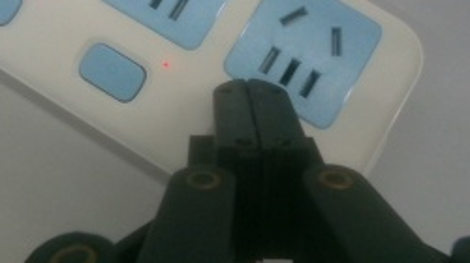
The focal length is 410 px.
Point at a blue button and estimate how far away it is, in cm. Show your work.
Location: (109, 70)
Opposite edges: (86, 56), (140, 89)
Span in the image = sqrt((140 - 86)**2 + (89 - 56)**2) = 63 px
Physical span ~ 1.8 cm
Distance from the camera = focal length * physical span / span in the image = 410 * 1.8 / 63 = 11.7 cm
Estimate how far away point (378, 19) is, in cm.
11.5
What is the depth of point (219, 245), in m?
0.06
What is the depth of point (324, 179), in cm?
7.1
